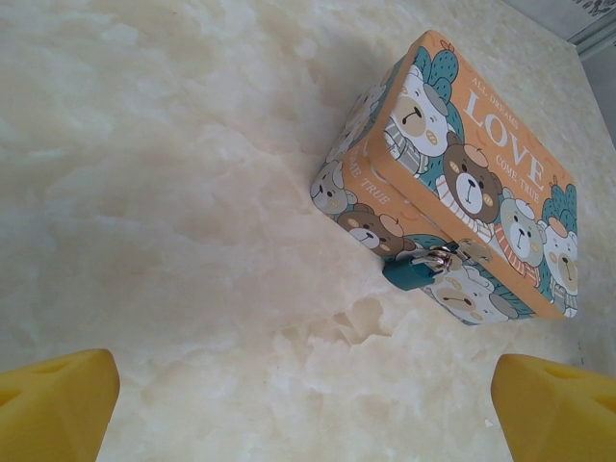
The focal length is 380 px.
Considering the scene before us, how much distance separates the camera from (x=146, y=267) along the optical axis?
18.1cm

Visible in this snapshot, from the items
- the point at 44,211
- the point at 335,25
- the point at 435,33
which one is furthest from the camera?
the point at 335,25

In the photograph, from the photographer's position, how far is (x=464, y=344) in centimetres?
28.1

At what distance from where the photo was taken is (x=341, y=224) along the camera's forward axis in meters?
0.25

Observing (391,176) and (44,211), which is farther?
(391,176)

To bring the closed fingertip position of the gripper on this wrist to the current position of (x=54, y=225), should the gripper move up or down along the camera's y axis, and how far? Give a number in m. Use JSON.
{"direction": "up", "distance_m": 0.038}

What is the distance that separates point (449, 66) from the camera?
0.803 feet

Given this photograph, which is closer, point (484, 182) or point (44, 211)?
point (44, 211)

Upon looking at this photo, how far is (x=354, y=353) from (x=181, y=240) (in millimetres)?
121

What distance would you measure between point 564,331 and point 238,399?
13.13 inches

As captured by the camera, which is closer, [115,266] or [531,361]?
[531,361]

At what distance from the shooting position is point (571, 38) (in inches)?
27.38

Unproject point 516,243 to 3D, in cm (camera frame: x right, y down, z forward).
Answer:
(12.6, 0.5, 22.1)

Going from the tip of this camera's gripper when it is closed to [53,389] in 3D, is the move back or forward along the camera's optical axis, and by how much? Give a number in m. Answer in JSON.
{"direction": "back", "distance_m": 0.022}

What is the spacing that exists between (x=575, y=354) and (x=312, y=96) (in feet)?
1.12

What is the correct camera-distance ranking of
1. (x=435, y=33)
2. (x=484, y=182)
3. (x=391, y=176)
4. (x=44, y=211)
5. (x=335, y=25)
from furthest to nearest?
1. (x=335, y=25)
2. (x=435, y=33)
3. (x=484, y=182)
4. (x=391, y=176)
5. (x=44, y=211)

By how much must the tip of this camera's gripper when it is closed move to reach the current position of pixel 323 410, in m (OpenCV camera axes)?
(0.011, 0.062, 0.112)

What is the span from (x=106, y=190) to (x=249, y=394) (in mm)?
122

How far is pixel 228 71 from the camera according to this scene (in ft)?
0.80

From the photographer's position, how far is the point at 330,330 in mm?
224

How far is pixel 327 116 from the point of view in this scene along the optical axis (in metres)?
0.28

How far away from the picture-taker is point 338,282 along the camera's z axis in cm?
23.7

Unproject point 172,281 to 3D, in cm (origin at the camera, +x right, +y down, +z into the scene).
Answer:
(-6.3, 2.3, 18.5)

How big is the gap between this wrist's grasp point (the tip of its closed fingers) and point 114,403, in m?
0.05

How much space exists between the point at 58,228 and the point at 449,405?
25.5 centimetres

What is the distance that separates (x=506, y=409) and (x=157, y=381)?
14.1cm

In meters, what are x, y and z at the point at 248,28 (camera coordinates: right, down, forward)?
(-0.037, -0.144, 0.264)
